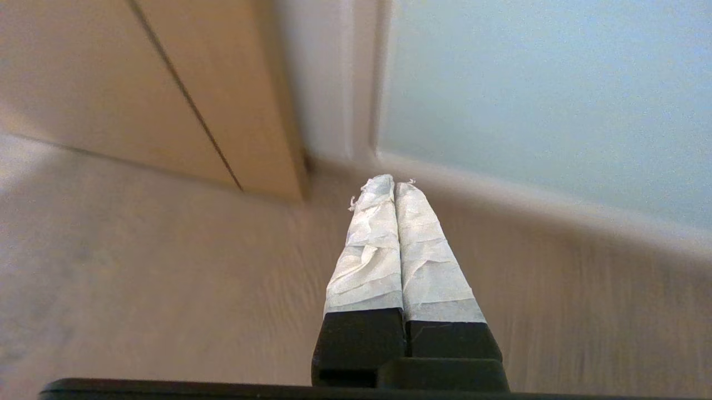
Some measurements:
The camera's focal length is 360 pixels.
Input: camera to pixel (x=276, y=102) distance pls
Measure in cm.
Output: ~53.5cm
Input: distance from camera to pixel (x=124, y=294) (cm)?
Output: ~77.4cm
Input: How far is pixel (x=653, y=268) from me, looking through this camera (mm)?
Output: ~826mm
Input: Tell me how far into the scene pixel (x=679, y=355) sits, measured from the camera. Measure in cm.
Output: ~74.8cm
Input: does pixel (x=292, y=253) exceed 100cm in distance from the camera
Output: nope
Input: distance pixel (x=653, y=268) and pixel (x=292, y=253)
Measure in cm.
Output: ~83.5cm
